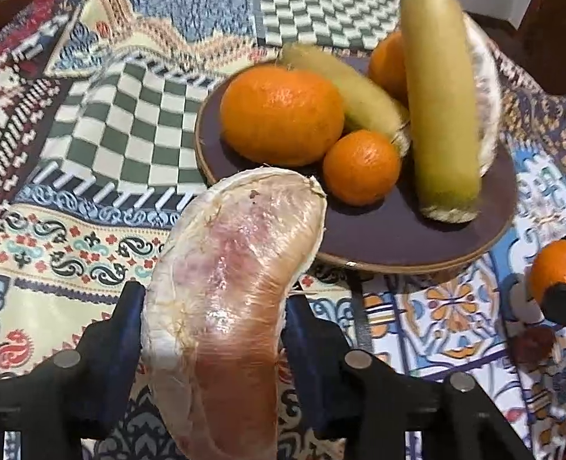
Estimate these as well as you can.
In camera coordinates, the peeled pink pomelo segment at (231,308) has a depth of 0.103 m.
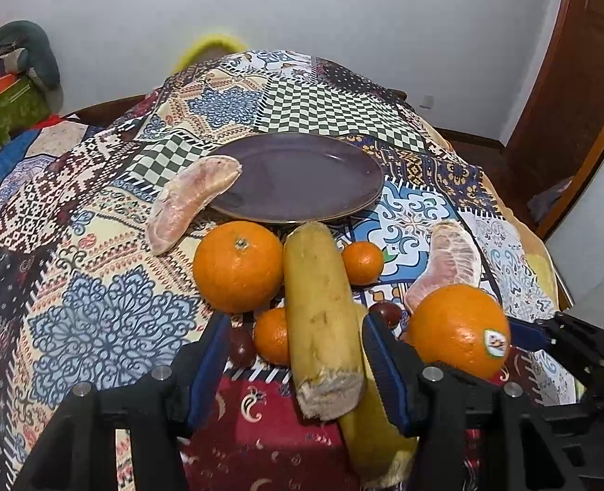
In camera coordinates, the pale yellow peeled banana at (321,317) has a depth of 0.129 m.
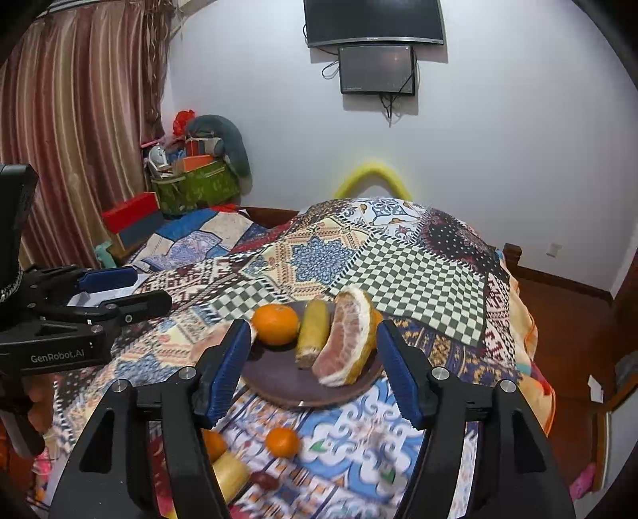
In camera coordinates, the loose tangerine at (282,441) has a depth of 0.183 m.
